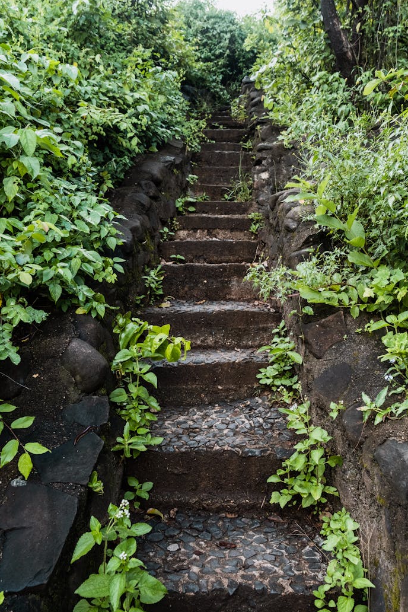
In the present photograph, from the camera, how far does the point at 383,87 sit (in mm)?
3265

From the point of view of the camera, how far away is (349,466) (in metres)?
1.65

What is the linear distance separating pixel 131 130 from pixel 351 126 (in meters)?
1.84

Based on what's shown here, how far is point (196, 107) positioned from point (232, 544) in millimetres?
6711

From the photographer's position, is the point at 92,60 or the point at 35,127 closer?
the point at 35,127

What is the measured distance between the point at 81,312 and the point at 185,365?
75 cm

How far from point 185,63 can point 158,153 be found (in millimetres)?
2977

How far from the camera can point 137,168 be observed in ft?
11.5

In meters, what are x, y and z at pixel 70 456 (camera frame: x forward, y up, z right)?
(1.53, -0.60, -0.53)

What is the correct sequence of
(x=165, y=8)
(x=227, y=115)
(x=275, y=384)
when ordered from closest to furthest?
(x=275, y=384)
(x=165, y=8)
(x=227, y=115)

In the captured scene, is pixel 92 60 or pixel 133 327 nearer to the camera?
pixel 133 327

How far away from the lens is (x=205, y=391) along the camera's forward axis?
2391 millimetres

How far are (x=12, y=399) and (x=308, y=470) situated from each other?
1376 mm

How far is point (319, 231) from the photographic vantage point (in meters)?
2.31

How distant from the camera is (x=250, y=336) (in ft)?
8.87

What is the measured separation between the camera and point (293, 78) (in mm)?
4111

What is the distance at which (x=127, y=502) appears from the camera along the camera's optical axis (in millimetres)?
1413

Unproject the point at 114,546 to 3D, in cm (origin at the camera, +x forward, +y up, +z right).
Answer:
(161, -102, -38)

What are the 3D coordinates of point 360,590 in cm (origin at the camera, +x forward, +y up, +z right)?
(146, -110, 61)

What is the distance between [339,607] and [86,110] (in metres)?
3.03

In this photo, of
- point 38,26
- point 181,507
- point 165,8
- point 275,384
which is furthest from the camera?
point 165,8

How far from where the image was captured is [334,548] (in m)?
1.56

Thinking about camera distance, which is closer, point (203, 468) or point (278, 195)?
point (203, 468)
